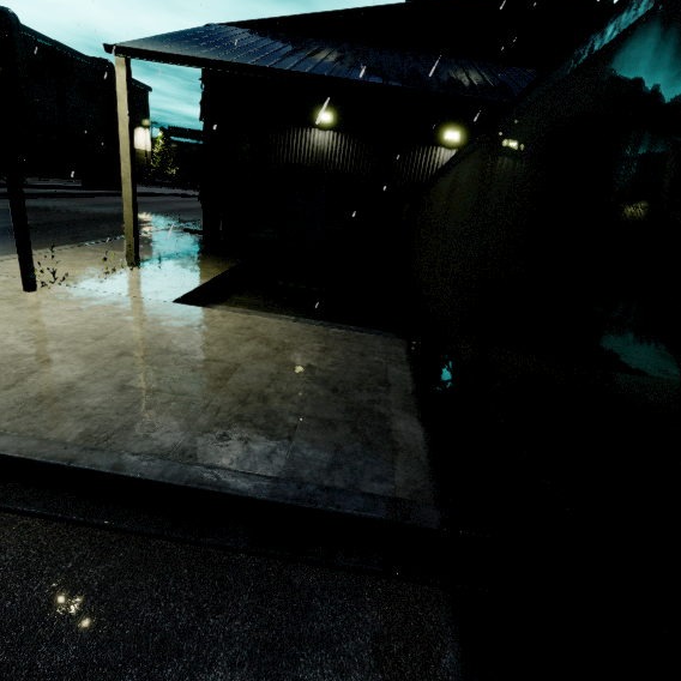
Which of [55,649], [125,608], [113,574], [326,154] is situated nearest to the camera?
[55,649]

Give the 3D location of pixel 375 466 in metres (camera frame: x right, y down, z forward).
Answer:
(0.41, 1.48, 4.51)

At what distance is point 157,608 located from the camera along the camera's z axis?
3.02 m

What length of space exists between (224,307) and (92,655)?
912 cm

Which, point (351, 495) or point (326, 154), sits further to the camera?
point (326, 154)

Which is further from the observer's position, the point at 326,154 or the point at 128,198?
the point at 326,154

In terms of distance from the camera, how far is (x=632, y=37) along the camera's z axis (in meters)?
2.05

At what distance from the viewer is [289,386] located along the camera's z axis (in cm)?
601

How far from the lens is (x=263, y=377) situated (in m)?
6.18

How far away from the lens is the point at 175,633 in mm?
2878

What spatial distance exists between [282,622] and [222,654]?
467 mm

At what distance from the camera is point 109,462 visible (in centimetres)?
398

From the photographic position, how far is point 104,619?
291 cm

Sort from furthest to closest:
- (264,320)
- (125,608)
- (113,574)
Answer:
(264,320)
(113,574)
(125,608)

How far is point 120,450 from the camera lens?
13.8ft

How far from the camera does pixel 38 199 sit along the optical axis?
80.4 ft

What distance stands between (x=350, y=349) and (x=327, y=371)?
120 cm

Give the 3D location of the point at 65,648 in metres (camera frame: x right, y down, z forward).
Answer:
(-1.91, 2.14, 2.71)

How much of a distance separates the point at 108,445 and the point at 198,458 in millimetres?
994

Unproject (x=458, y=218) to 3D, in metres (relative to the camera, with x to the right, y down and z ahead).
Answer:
(1.71, -1.76, 5.51)

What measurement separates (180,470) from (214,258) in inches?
446

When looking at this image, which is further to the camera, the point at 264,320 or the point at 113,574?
the point at 264,320

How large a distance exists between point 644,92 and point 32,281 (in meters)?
10.3
